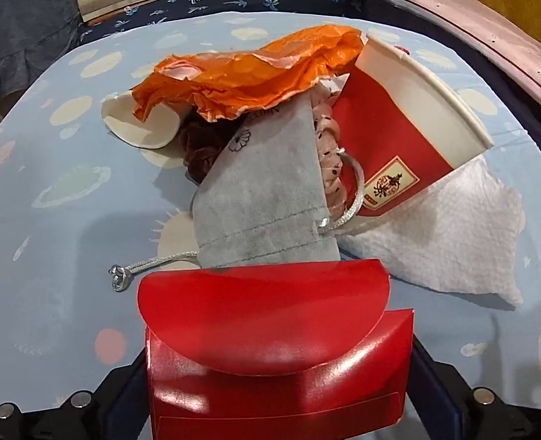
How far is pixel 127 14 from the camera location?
53.8 cm

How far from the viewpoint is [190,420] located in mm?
78

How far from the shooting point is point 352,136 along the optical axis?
131mm

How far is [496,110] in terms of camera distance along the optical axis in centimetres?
27.4

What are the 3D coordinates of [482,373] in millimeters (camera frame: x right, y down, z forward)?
(115, 80, 120)

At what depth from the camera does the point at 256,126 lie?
0.464 ft

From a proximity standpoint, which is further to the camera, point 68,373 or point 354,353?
point 68,373

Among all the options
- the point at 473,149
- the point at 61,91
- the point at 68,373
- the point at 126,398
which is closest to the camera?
the point at 126,398

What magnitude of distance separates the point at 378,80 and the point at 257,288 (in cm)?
10.2

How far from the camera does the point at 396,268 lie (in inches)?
5.90

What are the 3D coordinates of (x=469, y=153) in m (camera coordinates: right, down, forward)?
(0.076, -0.028, 0.098)

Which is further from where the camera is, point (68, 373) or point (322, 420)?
point (68, 373)

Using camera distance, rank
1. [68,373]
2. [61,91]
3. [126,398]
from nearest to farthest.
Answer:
[126,398] < [68,373] < [61,91]

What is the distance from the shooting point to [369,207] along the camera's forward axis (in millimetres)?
132

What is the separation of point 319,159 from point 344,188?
0.016 metres

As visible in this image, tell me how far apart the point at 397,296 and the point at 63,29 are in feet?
3.231

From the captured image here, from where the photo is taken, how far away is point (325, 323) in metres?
0.088

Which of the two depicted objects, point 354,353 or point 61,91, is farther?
point 61,91

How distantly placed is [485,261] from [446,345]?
52mm

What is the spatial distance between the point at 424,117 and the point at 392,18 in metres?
0.768

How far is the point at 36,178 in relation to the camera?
202mm

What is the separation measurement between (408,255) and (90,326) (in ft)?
0.571

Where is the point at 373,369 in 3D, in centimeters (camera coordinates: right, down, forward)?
(3.4, 4.8, 8.7)
